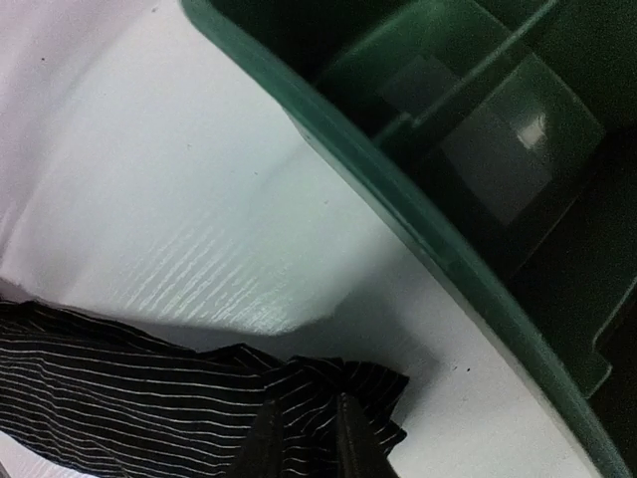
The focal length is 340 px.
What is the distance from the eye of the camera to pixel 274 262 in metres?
0.133

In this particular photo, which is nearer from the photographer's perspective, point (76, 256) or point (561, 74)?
point (561, 74)

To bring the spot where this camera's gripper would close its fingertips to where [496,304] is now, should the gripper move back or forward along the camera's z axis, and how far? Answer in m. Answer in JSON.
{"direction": "back", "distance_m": 0.045}

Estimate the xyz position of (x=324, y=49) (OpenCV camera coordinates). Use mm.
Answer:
(5, -77, 123)

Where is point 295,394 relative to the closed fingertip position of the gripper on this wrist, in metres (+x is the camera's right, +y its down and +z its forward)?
(-0.005, 0.003, 0.021)

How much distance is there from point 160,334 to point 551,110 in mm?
200

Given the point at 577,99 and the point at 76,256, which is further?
the point at 76,256

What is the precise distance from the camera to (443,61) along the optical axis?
0.126m

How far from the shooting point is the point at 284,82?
0.053 meters

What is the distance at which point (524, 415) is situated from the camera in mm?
115

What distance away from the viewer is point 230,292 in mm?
135

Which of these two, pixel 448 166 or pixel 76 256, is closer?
pixel 448 166

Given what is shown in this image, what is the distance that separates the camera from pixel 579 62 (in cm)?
10.2

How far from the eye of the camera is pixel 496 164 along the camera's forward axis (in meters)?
0.121

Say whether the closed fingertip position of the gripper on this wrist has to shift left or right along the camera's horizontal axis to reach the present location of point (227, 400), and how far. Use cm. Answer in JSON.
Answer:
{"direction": "left", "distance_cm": 3.1}

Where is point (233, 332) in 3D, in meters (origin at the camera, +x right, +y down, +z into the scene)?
(-0.032, 0.038, 0.134)

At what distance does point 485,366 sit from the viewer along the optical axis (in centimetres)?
12.0

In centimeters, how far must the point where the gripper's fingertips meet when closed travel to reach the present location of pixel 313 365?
2.8

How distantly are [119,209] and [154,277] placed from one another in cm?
3.8

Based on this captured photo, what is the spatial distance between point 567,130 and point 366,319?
0.395 feet

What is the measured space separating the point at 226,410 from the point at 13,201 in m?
0.184

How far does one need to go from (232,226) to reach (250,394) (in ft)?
0.218

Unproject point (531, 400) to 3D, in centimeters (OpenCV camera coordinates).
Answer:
(9.5, 6.9, 11.5)

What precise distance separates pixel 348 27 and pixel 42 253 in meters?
0.194

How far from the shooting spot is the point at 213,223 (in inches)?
5.41
